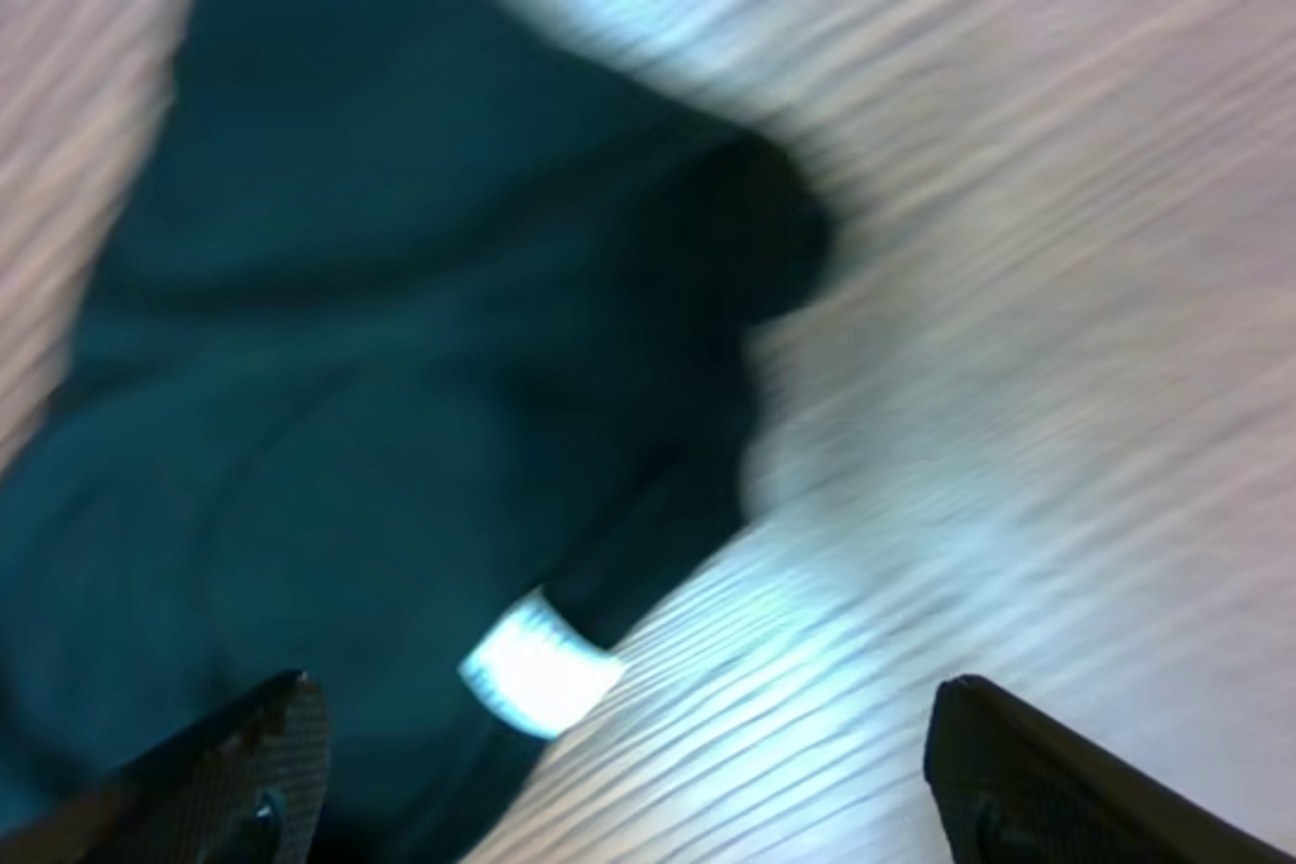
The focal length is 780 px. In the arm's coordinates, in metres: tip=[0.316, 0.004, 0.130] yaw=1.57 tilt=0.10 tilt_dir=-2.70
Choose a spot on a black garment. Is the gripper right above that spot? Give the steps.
Black garment: at (402, 411)
Going straight down, the gripper lands at: (650, 393)
Offset right in the picture ~ -0.073 m
Offset up in the picture ~ -0.007 m
Picture right, in the arm's axes = (cos(yaw), sin(yaw)) = (cos(1.57), sin(1.57)) = (0.001, 1.000)
Picture up, in the arm's axes = (-sin(yaw), cos(yaw)) = (-1.000, 0.001)
Move = offset right * picture right + offset up * picture up = -0.073 * (0.001, 1.000) + (-0.007) * (-1.000, 0.001) = (0.007, -0.073) m
New position = tip + move = (0.316, 0.004) + (0.007, -0.073) = (0.323, -0.069) m
Length of the move = sqrt(0.007**2 + (-0.073)**2) = 0.073 m
Lined up (within 0.02 m)? 0.073 >= 0.02, so no
